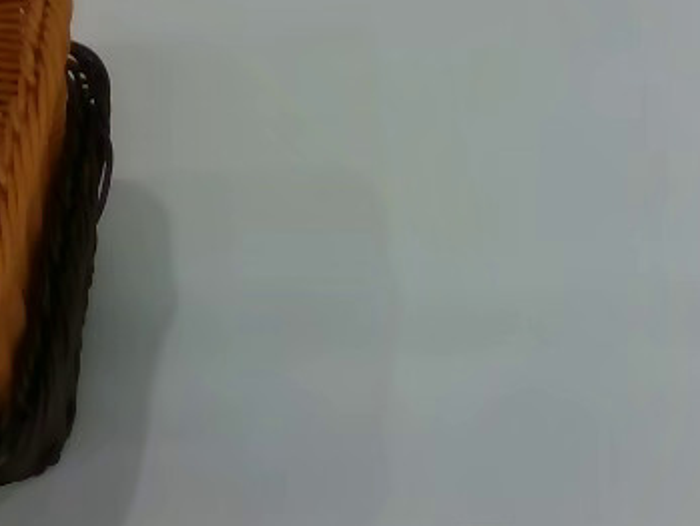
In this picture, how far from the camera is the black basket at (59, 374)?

18.3 in

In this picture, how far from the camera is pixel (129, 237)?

23.3 in

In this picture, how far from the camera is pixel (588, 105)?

24.2 in

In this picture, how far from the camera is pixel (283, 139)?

24.3 in

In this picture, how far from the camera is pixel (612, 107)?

24.1 in

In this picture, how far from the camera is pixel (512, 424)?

20.6 in

